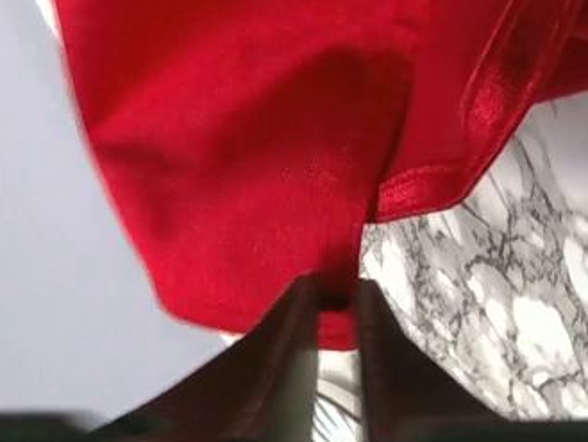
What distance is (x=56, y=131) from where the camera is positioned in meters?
0.496

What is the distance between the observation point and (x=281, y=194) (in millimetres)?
154

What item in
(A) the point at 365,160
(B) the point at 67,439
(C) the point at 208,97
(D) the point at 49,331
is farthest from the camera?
(D) the point at 49,331

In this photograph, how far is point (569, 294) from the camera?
186mm

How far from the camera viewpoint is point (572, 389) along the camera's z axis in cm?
20.7

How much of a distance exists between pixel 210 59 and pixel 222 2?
1.4cm

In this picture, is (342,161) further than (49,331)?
No

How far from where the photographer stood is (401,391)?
3.33 inches

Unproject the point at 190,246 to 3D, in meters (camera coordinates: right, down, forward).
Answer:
(-0.024, 0.006, 0.168)

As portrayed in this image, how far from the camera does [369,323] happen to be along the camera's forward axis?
4.42 inches

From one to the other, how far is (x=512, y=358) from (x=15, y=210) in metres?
0.373

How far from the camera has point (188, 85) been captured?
170mm

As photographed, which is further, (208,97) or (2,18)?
(2,18)

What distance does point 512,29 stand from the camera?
0.103 metres

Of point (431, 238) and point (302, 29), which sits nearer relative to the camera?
point (302, 29)

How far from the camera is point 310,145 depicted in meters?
0.152

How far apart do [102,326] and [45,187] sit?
0.108 meters

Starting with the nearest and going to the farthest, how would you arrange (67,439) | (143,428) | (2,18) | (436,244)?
(67,439) < (143,428) < (436,244) < (2,18)

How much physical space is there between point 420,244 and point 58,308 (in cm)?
34.8

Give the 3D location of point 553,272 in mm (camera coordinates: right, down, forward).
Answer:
(71, 14, 186)

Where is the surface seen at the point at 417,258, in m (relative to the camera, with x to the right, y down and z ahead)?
(0.043, 0.013, 0.242)

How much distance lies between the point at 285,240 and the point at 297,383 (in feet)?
0.157

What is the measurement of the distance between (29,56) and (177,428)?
1.511 ft
